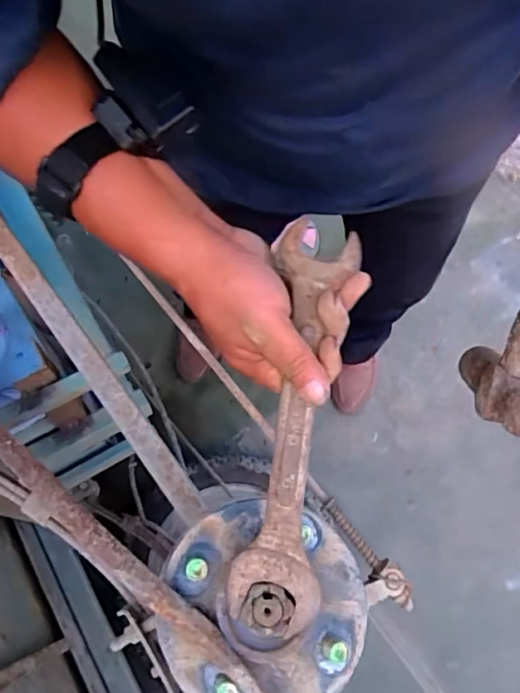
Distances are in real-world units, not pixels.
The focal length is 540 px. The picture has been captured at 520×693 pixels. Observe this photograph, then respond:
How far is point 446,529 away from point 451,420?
0.766ft

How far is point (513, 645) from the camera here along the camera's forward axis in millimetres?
1029

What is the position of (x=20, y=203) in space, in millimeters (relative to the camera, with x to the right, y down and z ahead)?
(-274, -164, 615)

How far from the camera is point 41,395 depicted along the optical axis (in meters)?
0.59

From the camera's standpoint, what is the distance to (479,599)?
1.07m

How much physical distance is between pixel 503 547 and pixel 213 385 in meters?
0.69

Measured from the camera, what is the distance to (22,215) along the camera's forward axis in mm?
608

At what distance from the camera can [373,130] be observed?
0.34 m

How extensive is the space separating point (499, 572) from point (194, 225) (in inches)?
41.67

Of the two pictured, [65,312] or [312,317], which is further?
[65,312]

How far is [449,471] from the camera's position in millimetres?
1167

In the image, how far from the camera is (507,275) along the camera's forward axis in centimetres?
126.7

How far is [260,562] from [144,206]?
22.8cm

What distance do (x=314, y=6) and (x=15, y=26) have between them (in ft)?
0.50

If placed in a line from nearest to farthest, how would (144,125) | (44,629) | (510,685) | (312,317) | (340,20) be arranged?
(340,20) → (144,125) → (312,317) → (44,629) → (510,685)

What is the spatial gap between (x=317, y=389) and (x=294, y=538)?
0.10 metres

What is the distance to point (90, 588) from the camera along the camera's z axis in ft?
3.09

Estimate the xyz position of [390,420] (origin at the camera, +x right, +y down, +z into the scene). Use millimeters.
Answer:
(290, 166, 1198)

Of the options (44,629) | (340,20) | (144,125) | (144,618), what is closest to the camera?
(340,20)

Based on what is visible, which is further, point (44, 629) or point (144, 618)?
point (44, 629)

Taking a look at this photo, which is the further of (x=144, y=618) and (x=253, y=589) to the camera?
(x=144, y=618)

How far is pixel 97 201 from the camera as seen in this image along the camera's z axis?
0.31 metres

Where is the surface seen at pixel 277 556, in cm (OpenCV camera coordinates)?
(1.1, 13.0, 33.3)
